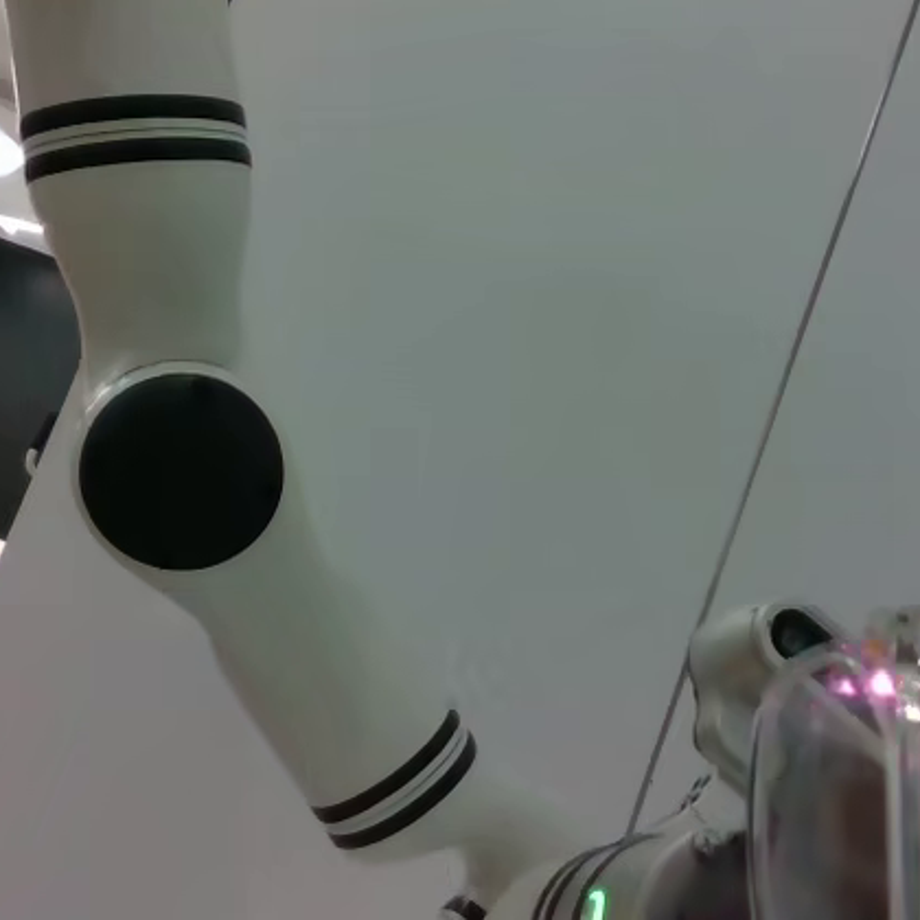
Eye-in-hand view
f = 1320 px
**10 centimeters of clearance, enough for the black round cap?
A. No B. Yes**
B

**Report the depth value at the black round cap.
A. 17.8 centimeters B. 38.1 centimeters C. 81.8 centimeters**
B

